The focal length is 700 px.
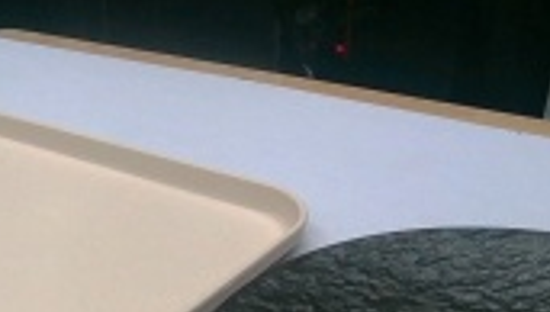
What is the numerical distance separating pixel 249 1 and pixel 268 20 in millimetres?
64

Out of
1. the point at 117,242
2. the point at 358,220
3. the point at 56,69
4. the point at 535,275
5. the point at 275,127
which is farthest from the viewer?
the point at 56,69

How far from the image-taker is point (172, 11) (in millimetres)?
1728

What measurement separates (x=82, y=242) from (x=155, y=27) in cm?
151.2

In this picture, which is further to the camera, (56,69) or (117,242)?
(56,69)

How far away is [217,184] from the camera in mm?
328

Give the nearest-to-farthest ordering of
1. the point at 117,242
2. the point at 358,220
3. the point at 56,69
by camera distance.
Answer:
the point at 117,242, the point at 358,220, the point at 56,69

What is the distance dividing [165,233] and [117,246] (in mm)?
23

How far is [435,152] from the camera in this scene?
1.323 ft

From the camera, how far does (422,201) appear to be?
34.4cm

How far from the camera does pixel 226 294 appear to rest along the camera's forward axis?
0.801 feet

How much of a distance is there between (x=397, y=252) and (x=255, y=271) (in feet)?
0.17

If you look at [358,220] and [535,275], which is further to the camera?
[358,220]

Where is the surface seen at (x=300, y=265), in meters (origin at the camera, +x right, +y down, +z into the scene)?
(0.008, 0.038, 0.239)

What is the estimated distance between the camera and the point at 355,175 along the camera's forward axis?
0.37 metres

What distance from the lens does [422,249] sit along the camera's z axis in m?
0.26

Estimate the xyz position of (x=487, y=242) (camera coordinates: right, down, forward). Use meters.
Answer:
(0.076, 0.032, 0.260)

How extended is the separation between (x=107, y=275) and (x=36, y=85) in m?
0.30

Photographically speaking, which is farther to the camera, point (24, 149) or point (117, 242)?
point (24, 149)

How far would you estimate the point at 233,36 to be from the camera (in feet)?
5.72

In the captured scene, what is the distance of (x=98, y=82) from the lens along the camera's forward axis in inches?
20.76

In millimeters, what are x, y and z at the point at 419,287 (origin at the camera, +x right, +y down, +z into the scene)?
(49, 45, 239)

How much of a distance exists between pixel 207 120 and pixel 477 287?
24.4 centimetres
